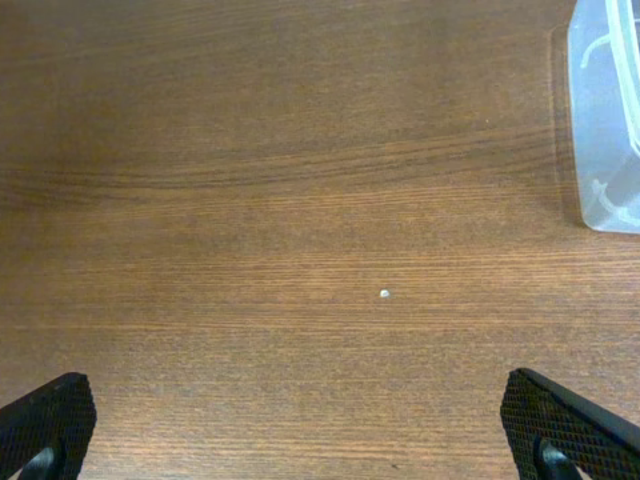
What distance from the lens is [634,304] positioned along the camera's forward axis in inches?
9.63

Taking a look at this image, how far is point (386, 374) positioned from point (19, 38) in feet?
1.673

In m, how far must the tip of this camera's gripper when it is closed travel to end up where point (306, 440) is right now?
0.174

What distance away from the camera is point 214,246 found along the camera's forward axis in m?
0.308

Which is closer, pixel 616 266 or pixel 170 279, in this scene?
pixel 616 266

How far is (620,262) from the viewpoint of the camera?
0.835ft

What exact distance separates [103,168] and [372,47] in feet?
0.801

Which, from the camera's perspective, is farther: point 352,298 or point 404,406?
point 352,298

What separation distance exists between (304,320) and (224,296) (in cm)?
5.9

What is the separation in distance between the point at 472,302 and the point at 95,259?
27.1 centimetres

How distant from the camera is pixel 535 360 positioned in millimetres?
243

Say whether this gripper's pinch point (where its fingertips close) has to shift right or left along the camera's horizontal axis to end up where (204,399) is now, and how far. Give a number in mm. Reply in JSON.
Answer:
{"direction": "left", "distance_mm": 68}

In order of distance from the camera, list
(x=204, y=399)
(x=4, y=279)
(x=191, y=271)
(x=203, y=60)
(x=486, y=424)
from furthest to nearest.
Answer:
(x=203, y=60), (x=4, y=279), (x=191, y=271), (x=204, y=399), (x=486, y=424)

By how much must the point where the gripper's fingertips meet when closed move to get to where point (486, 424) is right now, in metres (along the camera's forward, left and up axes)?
(0.141, -0.094, -0.066)

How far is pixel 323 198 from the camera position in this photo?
1.005 feet

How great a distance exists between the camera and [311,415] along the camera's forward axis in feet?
0.832

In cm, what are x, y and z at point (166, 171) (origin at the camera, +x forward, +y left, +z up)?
(34.2, 12.4, 5.5)

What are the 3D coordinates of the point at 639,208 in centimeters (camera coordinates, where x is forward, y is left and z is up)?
(22.5, -16.2, 1.6)

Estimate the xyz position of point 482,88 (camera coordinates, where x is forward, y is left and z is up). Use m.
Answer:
(0.316, -0.116, 0.109)

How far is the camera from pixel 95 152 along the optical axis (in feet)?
1.197

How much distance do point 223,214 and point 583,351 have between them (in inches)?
9.51

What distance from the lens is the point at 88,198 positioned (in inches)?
13.67

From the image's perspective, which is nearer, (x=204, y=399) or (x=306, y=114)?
(x=204, y=399)

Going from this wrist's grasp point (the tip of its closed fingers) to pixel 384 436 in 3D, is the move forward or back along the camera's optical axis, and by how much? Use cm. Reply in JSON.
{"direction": "forward", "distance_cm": 14.7}

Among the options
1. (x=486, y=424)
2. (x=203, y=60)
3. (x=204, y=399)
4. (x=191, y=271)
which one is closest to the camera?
(x=486, y=424)

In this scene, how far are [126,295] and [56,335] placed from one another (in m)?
0.059

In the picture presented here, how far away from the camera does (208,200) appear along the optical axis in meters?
0.324
